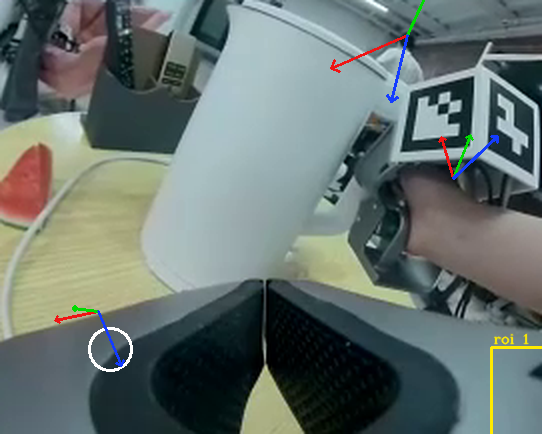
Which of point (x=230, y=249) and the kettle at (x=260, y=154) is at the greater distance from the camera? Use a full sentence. From the camera's viewpoint, the farther of point (x=230, y=249) and the kettle at (x=260, y=154) is point (x=230, y=249).
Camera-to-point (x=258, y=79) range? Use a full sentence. Point (x=258, y=79) sits 18.4 centimetres from the camera.
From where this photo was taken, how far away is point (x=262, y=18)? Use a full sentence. From the viewpoint of this photo, point (x=262, y=18) is 16.9 centimetres away.
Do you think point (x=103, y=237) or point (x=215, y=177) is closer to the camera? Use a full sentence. Out of point (x=103, y=237) and point (x=215, y=177), closest to the camera is point (x=215, y=177).
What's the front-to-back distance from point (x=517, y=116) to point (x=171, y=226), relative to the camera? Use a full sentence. Point (x=171, y=226) sits deeper in the scene than point (x=517, y=116), by 9.2 centimetres.
